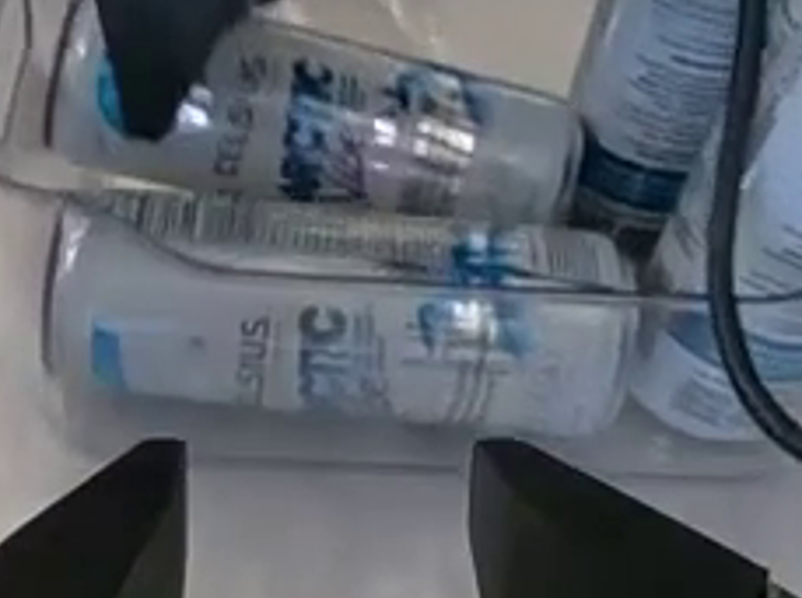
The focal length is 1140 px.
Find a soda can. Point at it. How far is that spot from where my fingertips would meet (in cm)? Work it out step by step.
Where the fingertips would meet: pixel (347, 494), depth ≈ 11.0 cm
Soda can: pixel (323, 124), depth ≈ 31.2 cm
Ahead = object depth − fingertip depth = 31.2 − 11.0 = 20.2 cm
Right of the fingertips ≈ 1.2 cm
Down from the fingertips ≈ -6.6 cm
Straight-line distance = √(ahead² + right² + down²) = √(20.2² + 1.2² + (-6.6)²) = 21.3 cm
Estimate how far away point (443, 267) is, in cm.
29.6
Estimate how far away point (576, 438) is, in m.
0.312
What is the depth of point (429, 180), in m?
0.316
